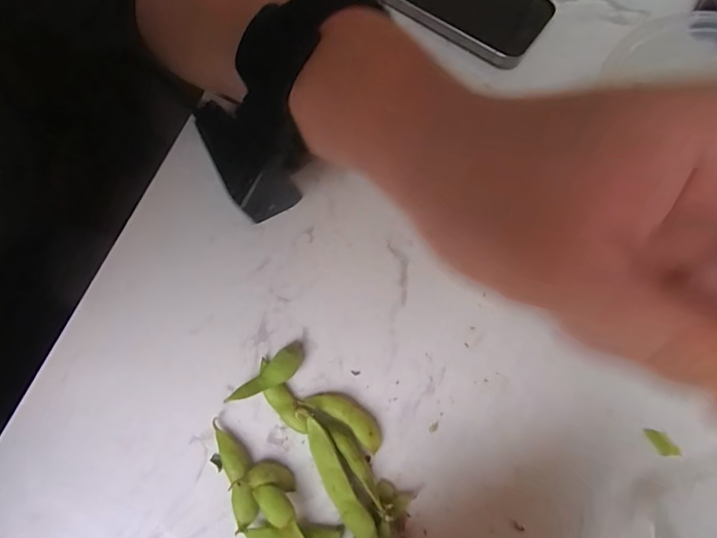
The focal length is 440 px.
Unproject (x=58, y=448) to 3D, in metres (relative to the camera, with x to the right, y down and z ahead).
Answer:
(-0.139, 0.084, 0.189)

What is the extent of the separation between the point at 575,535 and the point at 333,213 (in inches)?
7.79

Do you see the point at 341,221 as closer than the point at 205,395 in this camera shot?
No

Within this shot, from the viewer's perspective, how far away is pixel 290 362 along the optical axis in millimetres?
216

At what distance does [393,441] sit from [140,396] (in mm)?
125

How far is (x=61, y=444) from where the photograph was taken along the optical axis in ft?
0.623

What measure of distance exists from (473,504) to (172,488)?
142 mm

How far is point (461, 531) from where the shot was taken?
0.696 feet

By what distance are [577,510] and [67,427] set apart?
0.806 feet

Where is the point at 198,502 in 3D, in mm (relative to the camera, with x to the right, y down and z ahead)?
(-73, 107, 194)

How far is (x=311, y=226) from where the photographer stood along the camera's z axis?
25.1cm

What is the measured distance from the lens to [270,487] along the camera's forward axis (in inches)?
7.55

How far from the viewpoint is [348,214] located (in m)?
0.259

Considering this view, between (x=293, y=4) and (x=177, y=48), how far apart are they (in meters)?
0.080

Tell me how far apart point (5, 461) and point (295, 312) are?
0.151 m

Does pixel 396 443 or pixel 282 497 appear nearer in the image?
pixel 282 497

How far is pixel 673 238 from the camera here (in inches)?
4.98

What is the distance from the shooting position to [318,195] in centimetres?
25.8

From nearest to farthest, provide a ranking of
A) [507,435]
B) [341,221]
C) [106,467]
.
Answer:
[106,467] < [507,435] < [341,221]

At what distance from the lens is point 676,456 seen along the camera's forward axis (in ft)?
0.799

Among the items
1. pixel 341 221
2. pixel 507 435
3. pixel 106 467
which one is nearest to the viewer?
pixel 106 467

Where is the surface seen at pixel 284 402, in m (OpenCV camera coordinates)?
(-0.037, 0.065, 0.212)

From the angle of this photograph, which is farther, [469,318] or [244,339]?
[469,318]
